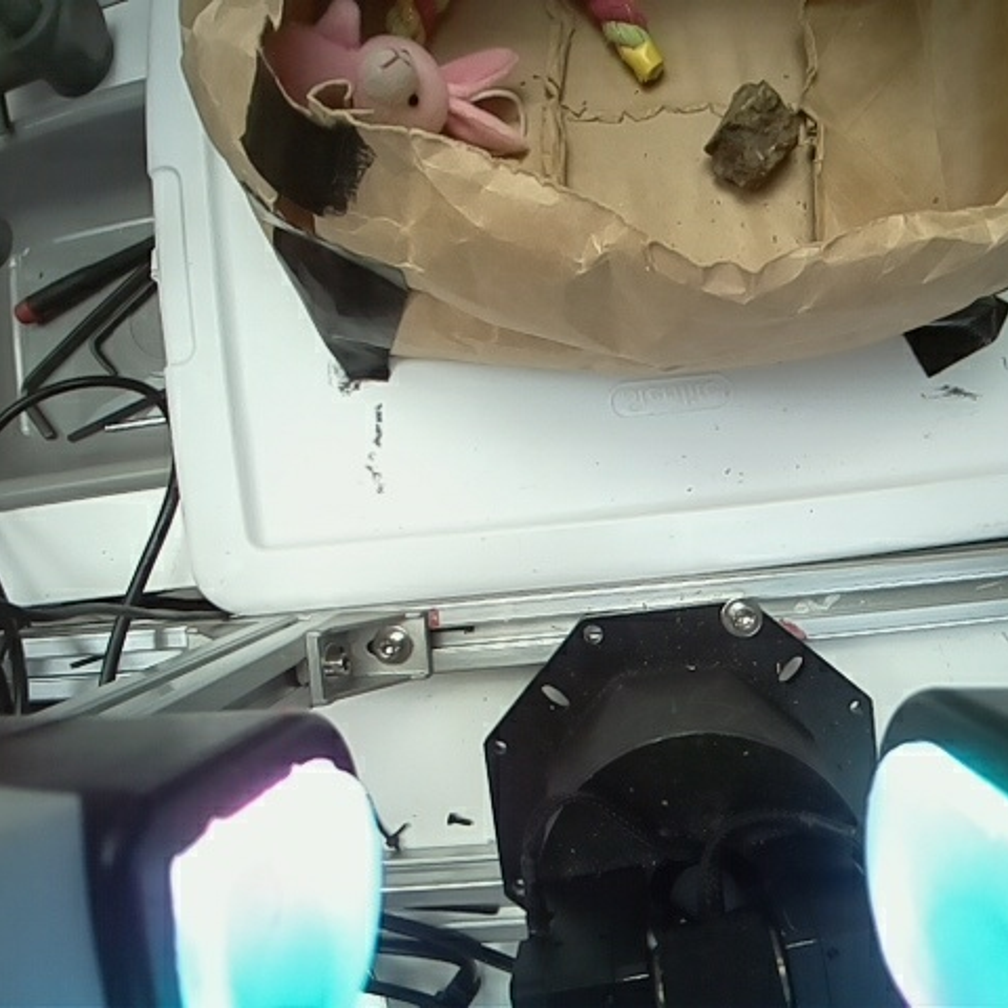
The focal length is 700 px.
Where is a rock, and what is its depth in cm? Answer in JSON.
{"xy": [754, 131], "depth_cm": 25.6}
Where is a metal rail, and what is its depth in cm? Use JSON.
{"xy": [845, 610], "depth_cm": 27.3}
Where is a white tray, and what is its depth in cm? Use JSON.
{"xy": [656, 473], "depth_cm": 27.9}
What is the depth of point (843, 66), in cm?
27.2
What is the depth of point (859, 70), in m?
0.271
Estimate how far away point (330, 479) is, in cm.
28.7
